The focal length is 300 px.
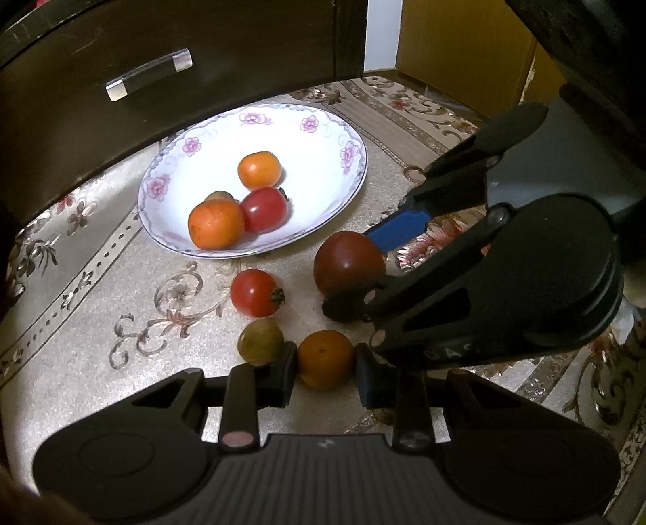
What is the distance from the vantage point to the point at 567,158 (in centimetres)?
6.0

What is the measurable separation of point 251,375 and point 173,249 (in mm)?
108

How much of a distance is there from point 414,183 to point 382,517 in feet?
0.797

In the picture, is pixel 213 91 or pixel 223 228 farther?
pixel 213 91

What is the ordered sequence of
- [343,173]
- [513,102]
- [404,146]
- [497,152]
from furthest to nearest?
[513,102]
[404,146]
[343,173]
[497,152]

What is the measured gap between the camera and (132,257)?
7.98 inches

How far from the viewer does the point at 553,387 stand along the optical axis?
5.69 inches

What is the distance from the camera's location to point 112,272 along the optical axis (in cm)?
19.6

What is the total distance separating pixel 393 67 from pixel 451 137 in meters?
0.743

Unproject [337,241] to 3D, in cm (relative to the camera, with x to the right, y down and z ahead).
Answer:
(0.7, -2.1, 16.0)

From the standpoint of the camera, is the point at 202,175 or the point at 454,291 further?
the point at 202,175

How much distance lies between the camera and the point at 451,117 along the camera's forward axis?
29.7cm

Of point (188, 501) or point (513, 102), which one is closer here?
point (188, 501)

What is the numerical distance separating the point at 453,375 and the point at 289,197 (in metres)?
0.175

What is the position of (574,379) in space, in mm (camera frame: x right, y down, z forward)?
(172, 68, 145)

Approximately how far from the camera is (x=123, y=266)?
0.199 metres

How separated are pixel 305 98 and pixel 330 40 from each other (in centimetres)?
8.9

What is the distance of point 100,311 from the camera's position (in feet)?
0.582

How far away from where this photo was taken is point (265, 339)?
151 mm

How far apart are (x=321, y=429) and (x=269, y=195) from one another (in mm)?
145

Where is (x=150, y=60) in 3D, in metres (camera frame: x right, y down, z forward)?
(-0.171, -0.216, 0.197)

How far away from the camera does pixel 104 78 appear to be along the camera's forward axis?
18.1 centimetres

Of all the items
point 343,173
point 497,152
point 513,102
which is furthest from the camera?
point 513,102
